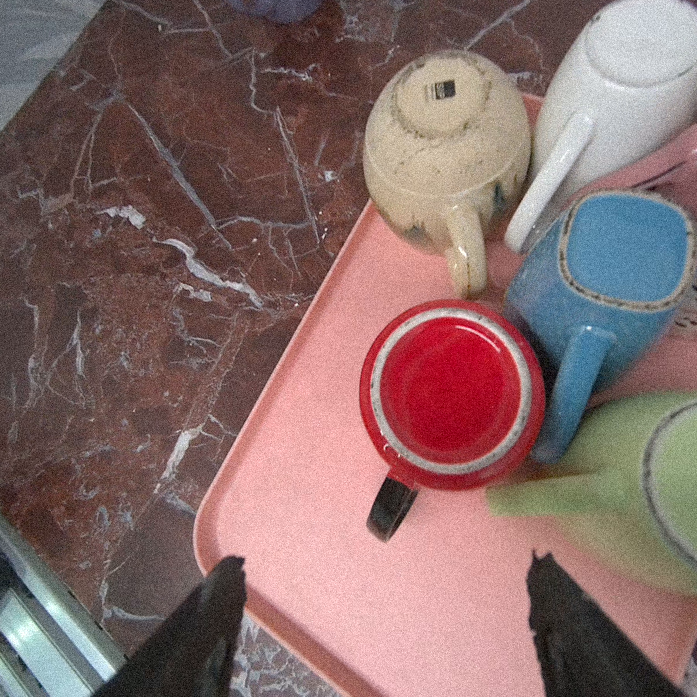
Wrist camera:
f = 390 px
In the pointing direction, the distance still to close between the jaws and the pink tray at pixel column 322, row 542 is 4.3 inches.
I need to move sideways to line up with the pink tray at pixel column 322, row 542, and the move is 1.4 inches left.
